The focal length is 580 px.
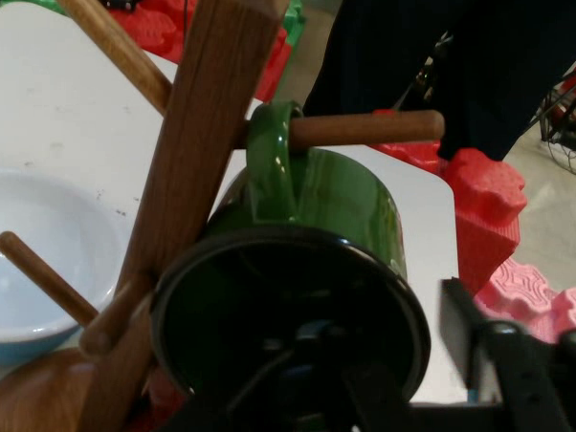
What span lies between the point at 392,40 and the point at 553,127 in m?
1.750

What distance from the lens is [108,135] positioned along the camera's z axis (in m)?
0.591

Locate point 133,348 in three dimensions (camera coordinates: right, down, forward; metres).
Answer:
(-0.064, 0.055, 0.244)

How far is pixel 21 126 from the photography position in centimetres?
55.7

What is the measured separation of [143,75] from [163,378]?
13.8cm

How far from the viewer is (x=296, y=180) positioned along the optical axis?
18.4 cm

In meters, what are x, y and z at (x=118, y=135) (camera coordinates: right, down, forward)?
(-0.173, -0.083, 0.596)

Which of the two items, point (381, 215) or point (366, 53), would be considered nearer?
point (381, 215)

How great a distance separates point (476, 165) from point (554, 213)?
1.318 m

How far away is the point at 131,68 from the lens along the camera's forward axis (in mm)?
177

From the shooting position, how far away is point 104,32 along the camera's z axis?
17.2 cm

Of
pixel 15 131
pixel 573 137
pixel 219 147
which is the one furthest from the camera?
pixel 573 137

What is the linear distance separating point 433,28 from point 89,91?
60.5cm

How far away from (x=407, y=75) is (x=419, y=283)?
57.9 centimetres

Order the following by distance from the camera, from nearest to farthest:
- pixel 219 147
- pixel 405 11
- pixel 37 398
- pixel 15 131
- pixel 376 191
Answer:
pixel 219 147 → pixel 376 191 → pixel 37 398 → pixel 15 131 → pixel 405 11

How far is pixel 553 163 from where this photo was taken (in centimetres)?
235.9

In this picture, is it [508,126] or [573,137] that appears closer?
[508,126]

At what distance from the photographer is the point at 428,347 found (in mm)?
181

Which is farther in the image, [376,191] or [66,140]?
[66,140]

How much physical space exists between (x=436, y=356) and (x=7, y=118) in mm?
458

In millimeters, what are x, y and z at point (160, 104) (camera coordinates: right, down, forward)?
(-40, -35, 182)

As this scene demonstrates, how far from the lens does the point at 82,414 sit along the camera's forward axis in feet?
0.948

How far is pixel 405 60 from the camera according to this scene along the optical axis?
3.379 feet
